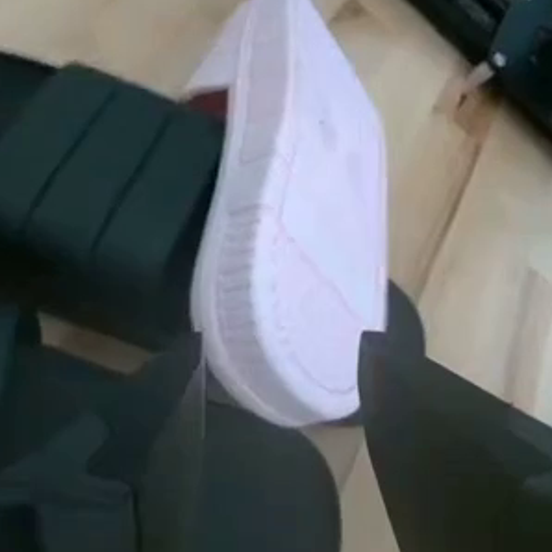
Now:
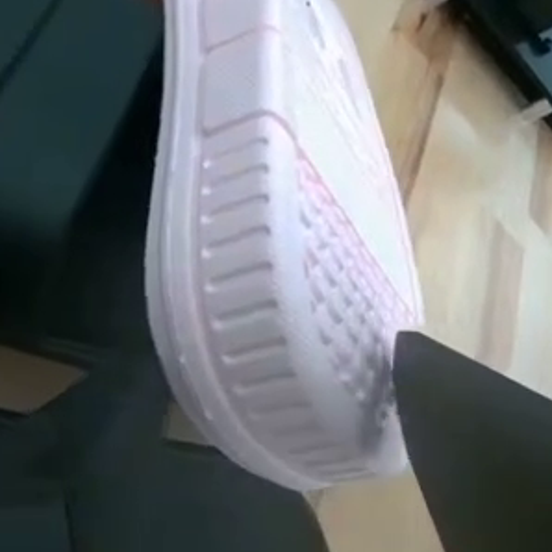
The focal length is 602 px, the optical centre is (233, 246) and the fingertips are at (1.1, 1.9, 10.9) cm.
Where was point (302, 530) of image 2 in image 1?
[309, 461]
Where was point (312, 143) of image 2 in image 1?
[295, 226]
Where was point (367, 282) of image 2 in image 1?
[333, 312]
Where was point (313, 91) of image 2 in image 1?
[310, 187]
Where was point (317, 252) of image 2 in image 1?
[288, 297]
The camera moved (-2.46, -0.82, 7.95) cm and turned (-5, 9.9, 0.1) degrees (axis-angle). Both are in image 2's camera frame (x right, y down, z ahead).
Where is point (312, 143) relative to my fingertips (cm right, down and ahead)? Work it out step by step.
Match in image 1: (295, 226)
Lens distortion: small
Without the rotation = (295, 226) rotated by (5, -9.9, -0.1) degrees = (191, 173)
Shift in x = 191 - 312 = -121 px
Pixels from centre = 191 - 233 = -42 px
Depth = (focal length · move right - pixels from centre · move ahead) / shift = (602 · (-2.46) - (-42) · 7.95) / (-121) = (-1480.92 - (-333.9)) / (-121) = -1147.02 / (-121) = 9.5 cm
Right of the camera = (x - centre x) · depth / focal length = (312 - 233) · 9.5 / 602 = 1.2 cm
Down from the camera = (y - centre y) · depth / focal length = (143 - 246) · 9.5 / 602 = -1.6 cm
From the fingertips = (right, down, depth) - fingertips = (1.2, -1.6, 9.5) - (1.1, 1.9, 10.9) = (0.1, -3.5, -1.4) cm
Between the fingers? no
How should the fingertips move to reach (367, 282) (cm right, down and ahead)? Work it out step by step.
Match in image 1: (333, 312)
Lens distortion: small
Without the rotation = (333, 312) rotated by (5, -9.9, -0.1) degrees = (228, 258)
Shift in x = 228 - 367 = -139 px
Pixels from centre = 228 - 233 = -5 px
Depth = (focal length · move right - pixels from centre · move ahead) / shift = (602 · (-2.46) - (-5) · 7.95) / (-139) = (-1480.92 - (-39.75)) / (-139) = -1441.17 / (-139) = 10.4 cm
Right of the camera = (x - centre x) · depth / focal length = (367 - 233) · 10.4 / 602 = 2.3 cm
Down from the camera = (y - centre y) · depth / focal length = (282 - 246) · 10.4 / 602 = 0.6 cm
From the fingertips = (right, down, depth) - fingertips = (2.3, 0.6, 10.4) - (1.1, 1.9, 10.9) = (1.2, -1.3, -0.5) cm
Between the fingers? maybe
